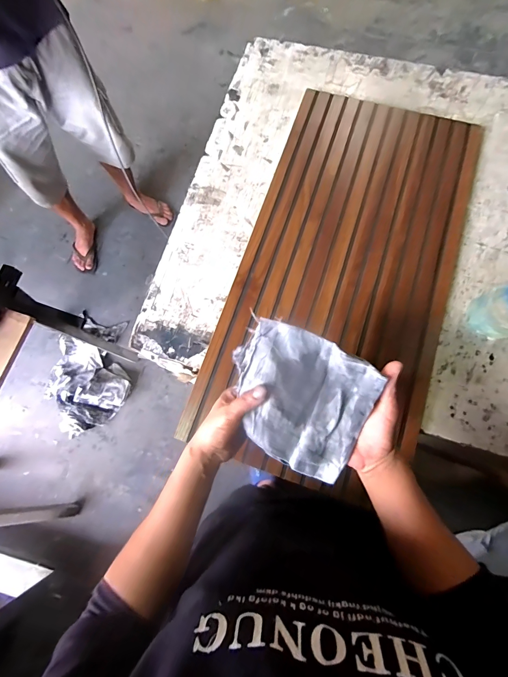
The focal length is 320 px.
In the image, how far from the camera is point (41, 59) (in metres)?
0.872

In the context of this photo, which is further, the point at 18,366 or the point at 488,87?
the point at 18,366

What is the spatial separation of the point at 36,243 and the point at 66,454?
1031mm

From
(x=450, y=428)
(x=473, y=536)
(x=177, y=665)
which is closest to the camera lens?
(x=177, y=665)

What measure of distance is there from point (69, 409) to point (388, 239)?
1.338 meters

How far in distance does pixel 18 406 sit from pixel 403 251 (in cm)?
161.0

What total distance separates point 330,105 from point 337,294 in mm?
439

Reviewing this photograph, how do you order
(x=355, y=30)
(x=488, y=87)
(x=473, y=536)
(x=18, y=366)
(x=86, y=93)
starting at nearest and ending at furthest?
(x=488, y=87), (x=86, y=93), (x=473, y=536), (x=18, y=366), (x=355, y=30)

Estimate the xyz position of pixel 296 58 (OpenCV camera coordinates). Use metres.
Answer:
(0.098, -0.654, 0.755)

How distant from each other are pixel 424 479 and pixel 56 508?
155.4 cm

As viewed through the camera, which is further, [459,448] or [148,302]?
[459,448]

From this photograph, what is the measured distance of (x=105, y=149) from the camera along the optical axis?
1.176m

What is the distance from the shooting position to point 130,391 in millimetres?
1420

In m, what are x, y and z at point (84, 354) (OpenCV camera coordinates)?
(-0.764, 0.072, 1.458)

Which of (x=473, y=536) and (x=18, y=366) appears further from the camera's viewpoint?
(x=18, y=366)

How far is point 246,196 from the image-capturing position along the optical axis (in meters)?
0.662

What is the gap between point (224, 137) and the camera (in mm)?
708

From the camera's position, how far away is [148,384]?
1.423m

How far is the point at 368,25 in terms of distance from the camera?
6.675 ft

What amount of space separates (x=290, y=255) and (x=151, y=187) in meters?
1.457

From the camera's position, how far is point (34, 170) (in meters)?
1.095

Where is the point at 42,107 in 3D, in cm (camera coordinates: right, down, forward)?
(-63.8, -69.7, 97.5)

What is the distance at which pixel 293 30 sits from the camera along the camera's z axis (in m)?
2.013
